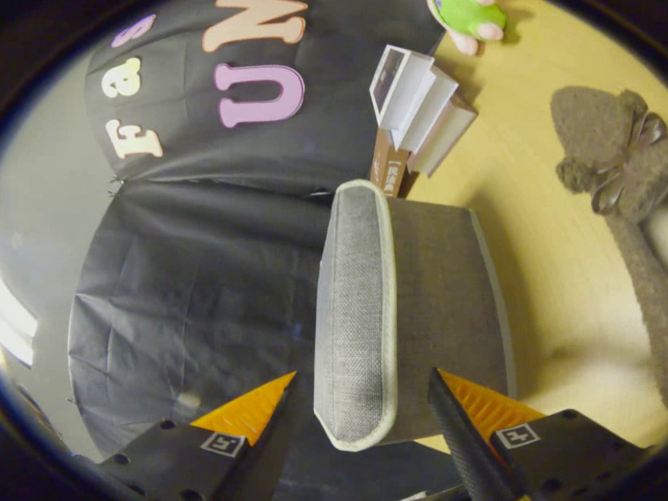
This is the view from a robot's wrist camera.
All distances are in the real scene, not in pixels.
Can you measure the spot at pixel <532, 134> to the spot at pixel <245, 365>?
947 millimetres
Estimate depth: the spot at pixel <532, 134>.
200 millimetres
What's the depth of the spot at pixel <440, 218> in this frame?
269 millimetres
